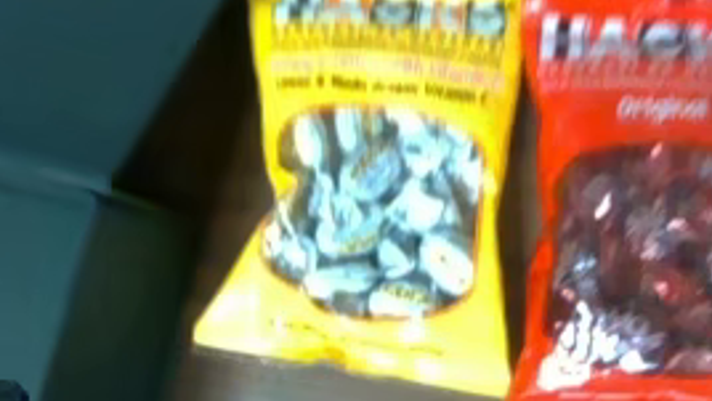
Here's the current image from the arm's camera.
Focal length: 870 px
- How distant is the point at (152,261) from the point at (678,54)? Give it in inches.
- 8.0 in
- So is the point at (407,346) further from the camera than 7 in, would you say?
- Yes
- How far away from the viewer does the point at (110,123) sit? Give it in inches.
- 11.5 in
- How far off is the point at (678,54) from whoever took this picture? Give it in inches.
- 11.7 in
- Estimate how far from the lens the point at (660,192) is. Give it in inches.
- 11.3 in
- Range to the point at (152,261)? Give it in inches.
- 12.5 in
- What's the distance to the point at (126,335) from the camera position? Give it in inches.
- 12.3 in
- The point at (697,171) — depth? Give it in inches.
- 11.2 in
